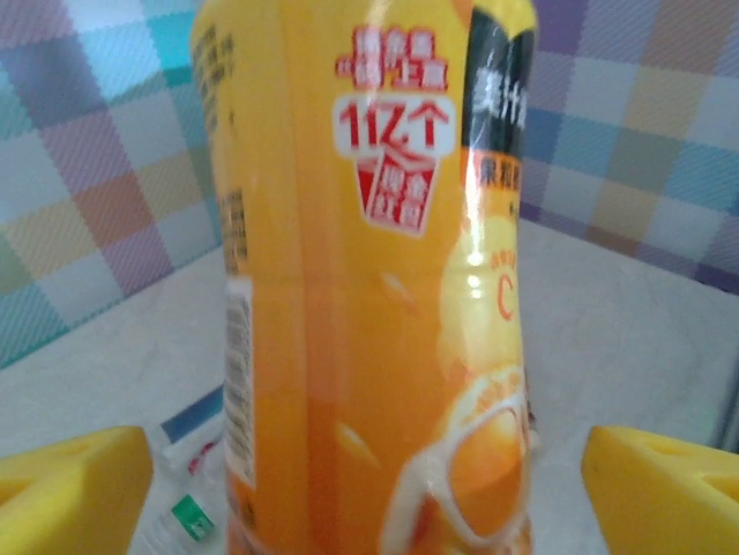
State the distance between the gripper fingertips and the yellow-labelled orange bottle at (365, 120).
It's 6.4 cm.
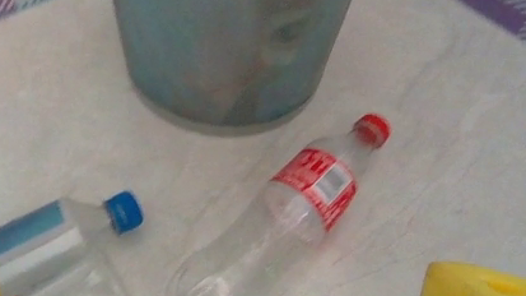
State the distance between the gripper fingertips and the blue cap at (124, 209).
It's 30.7 cm.
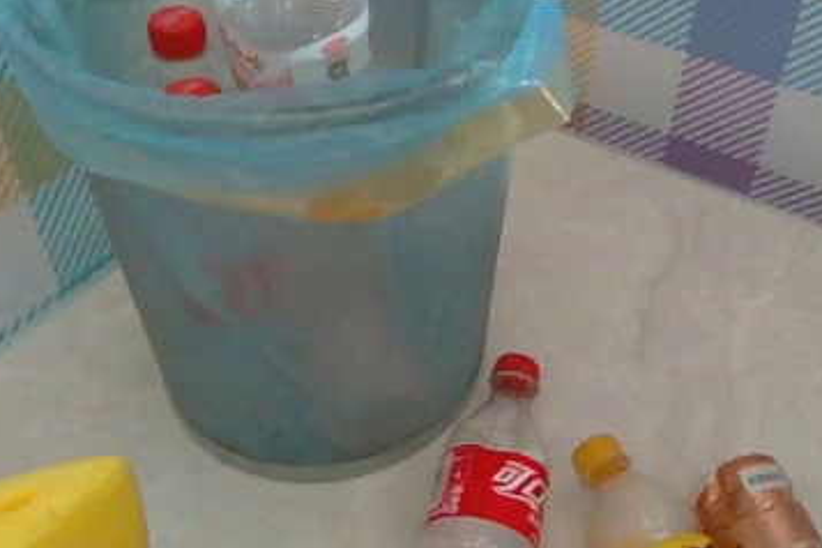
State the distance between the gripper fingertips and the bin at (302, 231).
It's 31.0 cm.
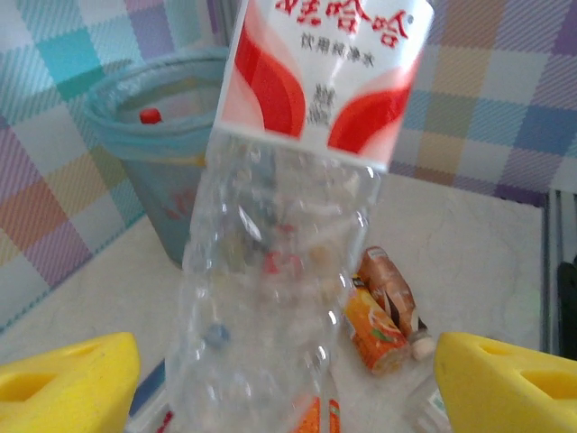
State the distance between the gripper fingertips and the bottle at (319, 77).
It's 7.3 cm.
